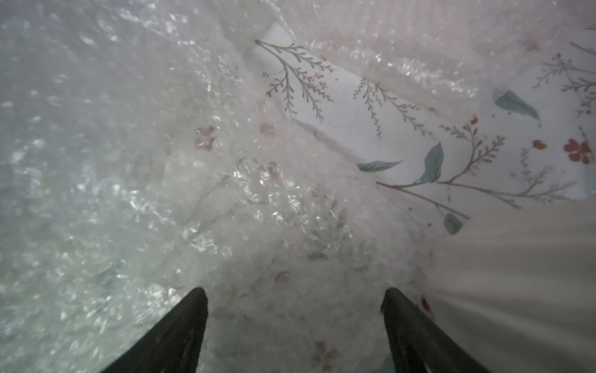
- I need the distance between the fingertips and the bubble wrap at [166, 191].
1. 14.4 centimetres 2. 6.2 centimetres 3. 9.5 centimetres 4. 22.0 centimetres
- 3
